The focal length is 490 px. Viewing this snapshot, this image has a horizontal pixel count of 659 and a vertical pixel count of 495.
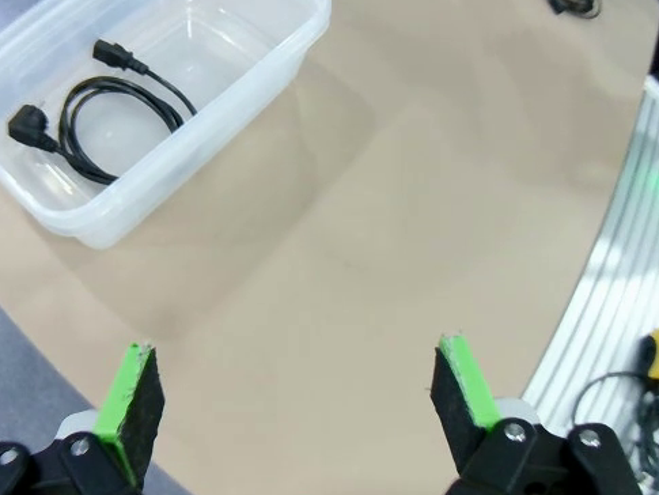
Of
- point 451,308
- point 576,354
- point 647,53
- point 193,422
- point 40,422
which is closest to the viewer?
point 193,422

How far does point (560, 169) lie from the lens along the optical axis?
0.561 metres

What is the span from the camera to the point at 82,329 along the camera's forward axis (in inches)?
15.35

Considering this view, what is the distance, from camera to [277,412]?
15.91 inches

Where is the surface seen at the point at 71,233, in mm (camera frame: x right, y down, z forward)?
(-186, -9, 321)

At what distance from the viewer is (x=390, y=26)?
1.902 ft

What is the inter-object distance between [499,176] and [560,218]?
0.091m

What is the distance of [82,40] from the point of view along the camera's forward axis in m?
0.426

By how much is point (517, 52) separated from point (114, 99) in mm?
524

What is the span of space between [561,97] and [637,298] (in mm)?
361

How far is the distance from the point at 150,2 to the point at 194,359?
1.252 feet

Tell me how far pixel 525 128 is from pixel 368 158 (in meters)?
0.220

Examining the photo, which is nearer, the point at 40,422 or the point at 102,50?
the point at 102,50

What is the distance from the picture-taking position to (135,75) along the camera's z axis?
46.9 centimetres

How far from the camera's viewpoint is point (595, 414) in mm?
622

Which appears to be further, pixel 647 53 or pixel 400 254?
pixel 647 53

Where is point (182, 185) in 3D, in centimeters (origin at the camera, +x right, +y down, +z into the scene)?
(-14.0, -5.9, 45.3)

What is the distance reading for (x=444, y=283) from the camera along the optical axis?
1.561ft

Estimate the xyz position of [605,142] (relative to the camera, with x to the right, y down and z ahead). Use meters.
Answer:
(0.384, -0.141, 0.598)

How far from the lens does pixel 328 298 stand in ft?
1.467

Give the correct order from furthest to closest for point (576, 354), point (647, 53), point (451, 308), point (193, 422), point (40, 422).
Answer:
point (40, 422), point (647, 53), point (576, 354), point (451, 308), point (193, 422)

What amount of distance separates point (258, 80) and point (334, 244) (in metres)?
0.169

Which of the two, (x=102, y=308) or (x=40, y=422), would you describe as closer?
(x=102, y=308)
